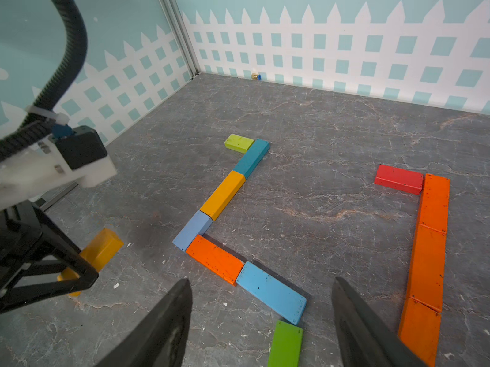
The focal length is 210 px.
[request] Tell me which way, left or right, the TCP should go for the sky blue bar at 274,293.
[reply] Right.
[request] Tell me which way, left or right, the TCP should go for the light blue block at 196,227.
[reply] Left.
[request] how far ahead of the gripper tips is the sky blue bar at 274,293 along its axis
Roughly is fine.
[reply] 102mm.
[request] Moving forward 420mm along where it's aimed, does the hand stay short of the light blue block at 196,227? (yes/no)
[reply] No.
